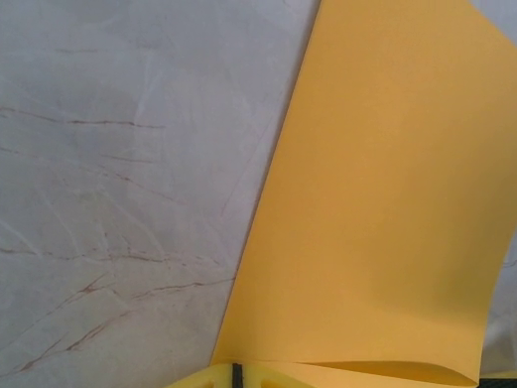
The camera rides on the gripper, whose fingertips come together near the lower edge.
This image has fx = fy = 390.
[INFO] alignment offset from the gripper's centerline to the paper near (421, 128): right by 4.9 centimeters and up by 5.4 centimeters
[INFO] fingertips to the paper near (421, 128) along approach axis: 3.7 centimeters
